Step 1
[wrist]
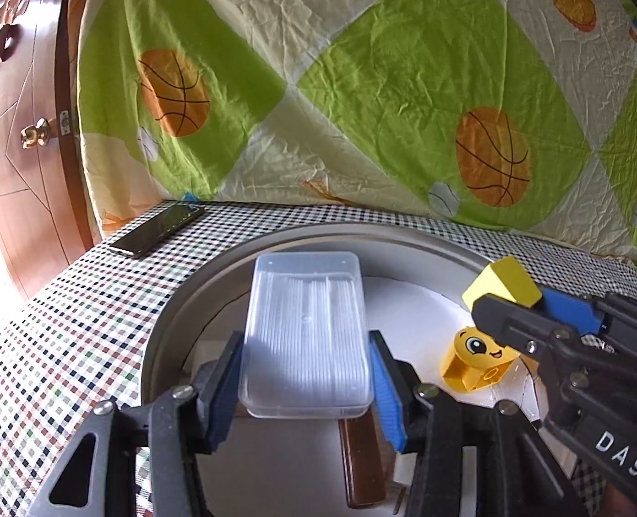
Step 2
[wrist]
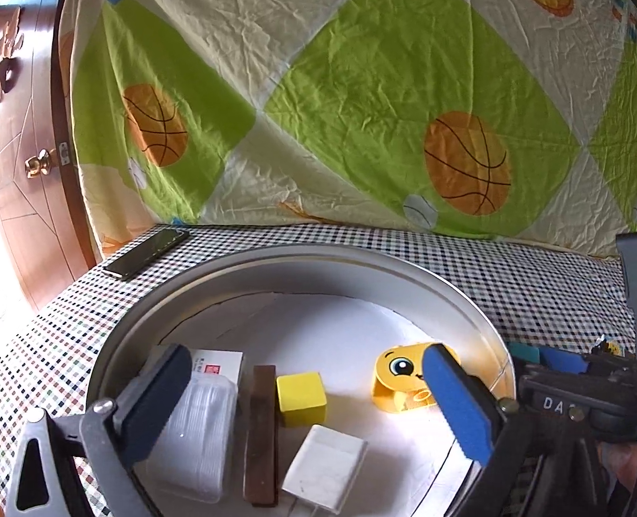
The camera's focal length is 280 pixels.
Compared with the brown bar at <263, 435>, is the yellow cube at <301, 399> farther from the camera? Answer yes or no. yes
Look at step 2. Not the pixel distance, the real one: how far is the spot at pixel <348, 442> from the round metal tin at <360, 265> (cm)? roughly 15.9 cm
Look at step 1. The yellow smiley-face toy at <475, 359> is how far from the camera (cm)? roughly 15.8 cm
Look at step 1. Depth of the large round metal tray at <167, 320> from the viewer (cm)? roughly 14.6 cm
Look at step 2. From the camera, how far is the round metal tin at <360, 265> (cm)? roughly 25.9 cm
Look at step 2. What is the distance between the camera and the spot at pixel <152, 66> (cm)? roughly 33.0 cm
